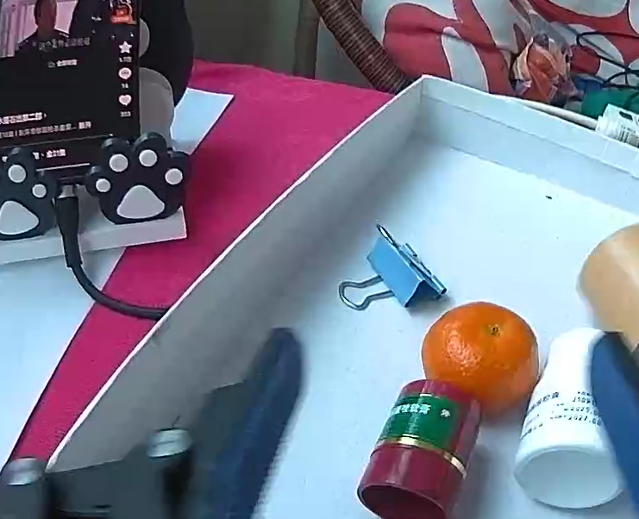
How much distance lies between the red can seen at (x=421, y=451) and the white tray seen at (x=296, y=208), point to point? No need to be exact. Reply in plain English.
Straight-line distance, the red can seen at (x=421, y=451) to the white tray seen at (x=296, y=208): 11 centimeters.

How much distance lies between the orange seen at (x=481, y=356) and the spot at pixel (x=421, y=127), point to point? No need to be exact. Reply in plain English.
Straight-line distance, the orange seen at (x=481, y=356) to the spot at pixel (x=421, y=127): 19 centimeters.

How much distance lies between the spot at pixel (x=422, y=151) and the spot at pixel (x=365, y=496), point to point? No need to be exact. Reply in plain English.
Straight-line distance, the spot at pixel (x=422, y=151) to the spot at pixel (x=365, y=496): 22 centimeters.

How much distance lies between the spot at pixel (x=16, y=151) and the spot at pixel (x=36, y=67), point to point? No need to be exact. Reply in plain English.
Straight-line distance, the spot at pixel (x=16, y=151) to the spot at pixel (x=36, y=67): 4 centimeters.

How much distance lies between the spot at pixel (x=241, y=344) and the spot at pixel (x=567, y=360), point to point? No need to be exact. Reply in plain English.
Straight-line distance, the spot at pixel (x=241, y=344) to the spot at pixel (x=567, y=360): 12 centimeters.

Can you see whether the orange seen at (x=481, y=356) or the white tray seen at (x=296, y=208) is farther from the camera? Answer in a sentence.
Between the orange seen at (x=481, y=356) and the white tray seen at (x=296, y=208), the more distant from the lens is the white tray.

